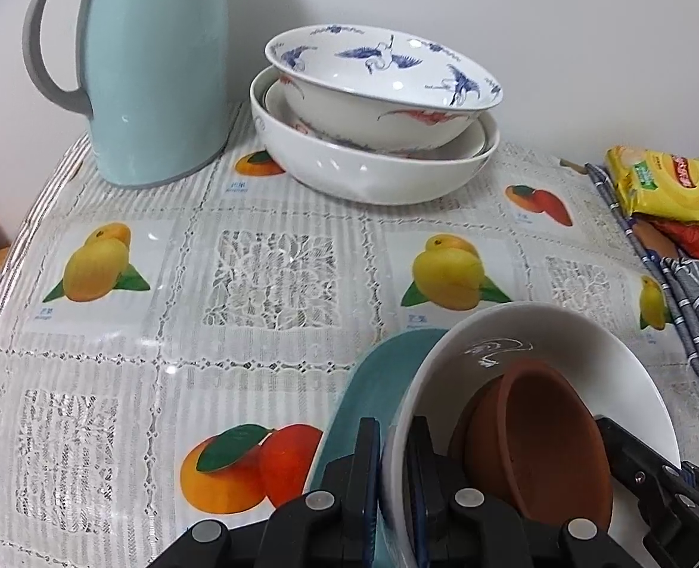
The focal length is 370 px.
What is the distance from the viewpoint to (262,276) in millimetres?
224

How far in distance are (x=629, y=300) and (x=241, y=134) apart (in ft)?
1.309

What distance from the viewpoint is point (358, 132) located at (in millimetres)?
220

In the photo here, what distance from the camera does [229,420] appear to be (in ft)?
0.560

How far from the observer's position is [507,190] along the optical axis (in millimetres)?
331

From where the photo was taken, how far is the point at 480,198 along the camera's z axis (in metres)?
0.310

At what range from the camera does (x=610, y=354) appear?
0.119m

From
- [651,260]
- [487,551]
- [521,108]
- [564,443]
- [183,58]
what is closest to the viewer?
[487,551]

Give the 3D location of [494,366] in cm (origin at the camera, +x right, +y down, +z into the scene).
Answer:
(5.3, 3.0, 12.5)

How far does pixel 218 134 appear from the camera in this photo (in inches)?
11.16

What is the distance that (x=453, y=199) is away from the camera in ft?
0.990

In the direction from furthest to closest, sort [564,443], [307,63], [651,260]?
[651,260], [307,63], [564,443]

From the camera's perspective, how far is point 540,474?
10.7 centimetres

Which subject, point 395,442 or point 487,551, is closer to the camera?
point 487,551

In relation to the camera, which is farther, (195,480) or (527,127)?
(527,127)

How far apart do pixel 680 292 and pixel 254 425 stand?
0.412 m

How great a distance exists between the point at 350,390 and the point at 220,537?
9.8cm

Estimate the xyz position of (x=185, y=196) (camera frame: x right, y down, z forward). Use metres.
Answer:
(-0.127, -0.070, 0.258)

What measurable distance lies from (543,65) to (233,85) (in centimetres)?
34.3

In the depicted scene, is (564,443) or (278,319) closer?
(564,443)

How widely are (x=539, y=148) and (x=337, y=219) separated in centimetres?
33.4

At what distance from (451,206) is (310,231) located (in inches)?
4.85

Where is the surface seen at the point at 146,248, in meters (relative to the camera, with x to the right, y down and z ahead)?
(-0.139, -0.028, 0.223)
